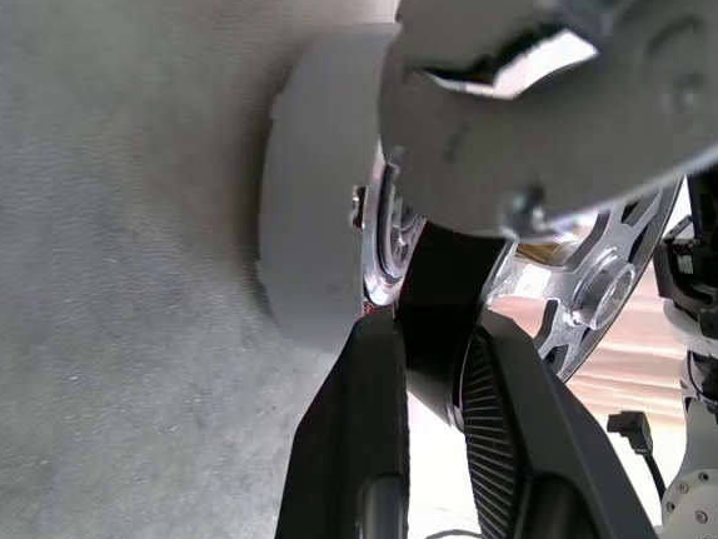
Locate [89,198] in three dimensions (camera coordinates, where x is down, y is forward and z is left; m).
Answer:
(-0.014, 0.095, 0.051)

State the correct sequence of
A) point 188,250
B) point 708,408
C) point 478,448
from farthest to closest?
point 708,408 → point 188,250 → point 478,448

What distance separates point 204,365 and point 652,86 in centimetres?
12.5

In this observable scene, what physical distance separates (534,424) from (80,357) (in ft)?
0.287

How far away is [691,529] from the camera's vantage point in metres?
0.221

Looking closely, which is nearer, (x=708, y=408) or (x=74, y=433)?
(x=74, y=433)

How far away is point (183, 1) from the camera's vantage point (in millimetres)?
108

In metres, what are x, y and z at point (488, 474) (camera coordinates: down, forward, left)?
(0.029, 0.069, -0.018)

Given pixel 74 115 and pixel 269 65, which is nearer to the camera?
pixel 74 115

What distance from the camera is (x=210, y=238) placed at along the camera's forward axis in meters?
0.133

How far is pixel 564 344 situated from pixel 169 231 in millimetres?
101

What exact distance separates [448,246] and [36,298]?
0.073m

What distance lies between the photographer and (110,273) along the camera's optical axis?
10.4 centimetres

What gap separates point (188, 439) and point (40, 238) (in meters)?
0.075

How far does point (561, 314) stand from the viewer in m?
0.116

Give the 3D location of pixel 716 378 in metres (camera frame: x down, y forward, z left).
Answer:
(0.048, 0.211, -0.157)

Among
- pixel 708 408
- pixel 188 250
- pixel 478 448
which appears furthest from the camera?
pixel 708 408

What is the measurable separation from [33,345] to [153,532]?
0.071m

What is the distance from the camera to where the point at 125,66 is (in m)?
0.097

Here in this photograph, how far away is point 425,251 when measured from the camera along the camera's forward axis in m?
0.085

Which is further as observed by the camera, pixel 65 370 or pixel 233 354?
pixel 233 354

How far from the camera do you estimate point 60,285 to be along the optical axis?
9.3cm

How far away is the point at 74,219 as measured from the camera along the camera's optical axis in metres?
0.093
